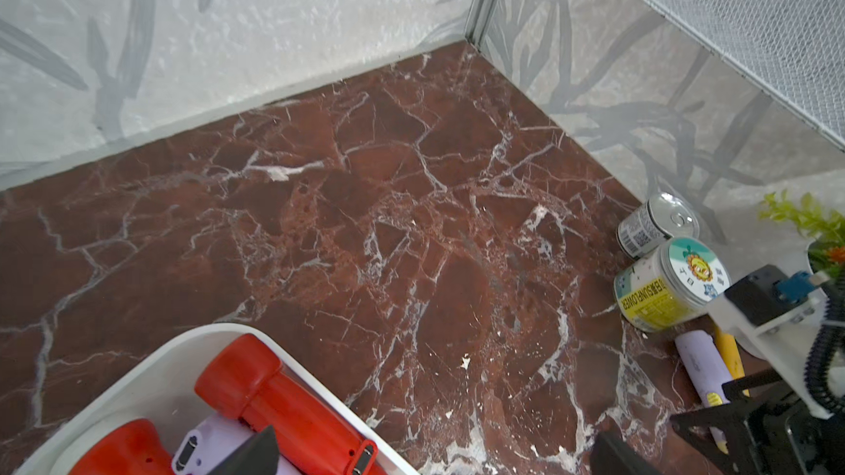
> Which is nearer to the fingers' tips: the marble at (388,217) or the white tray at (179,363)?
It's the white tray.
